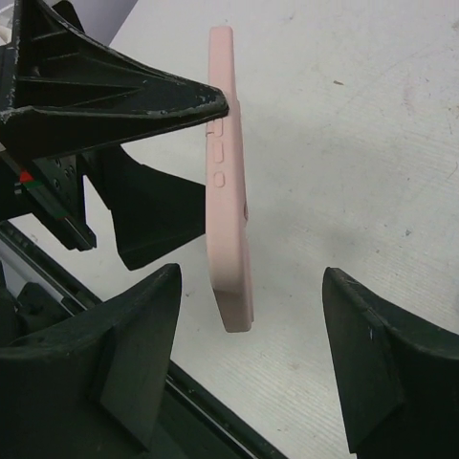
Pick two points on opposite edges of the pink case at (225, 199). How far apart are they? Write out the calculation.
Physical size ≈ 14.8 cm
Opposite edges: (216, 27), (232, 332)
Size in pixels = √((232 − 216)² + (332 − 27)²) = 305 px
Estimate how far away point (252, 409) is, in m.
0.340
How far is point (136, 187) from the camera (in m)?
0.235
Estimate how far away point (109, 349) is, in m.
0.078
